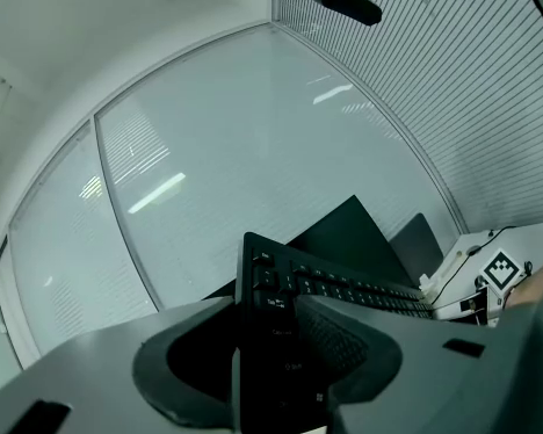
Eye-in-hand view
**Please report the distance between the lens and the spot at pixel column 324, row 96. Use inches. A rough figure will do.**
27

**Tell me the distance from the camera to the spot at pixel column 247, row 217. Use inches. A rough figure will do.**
25

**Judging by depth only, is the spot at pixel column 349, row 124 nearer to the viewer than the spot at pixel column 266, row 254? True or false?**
False.

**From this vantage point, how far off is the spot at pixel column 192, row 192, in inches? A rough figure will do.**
25

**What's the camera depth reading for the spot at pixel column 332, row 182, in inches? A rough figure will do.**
25

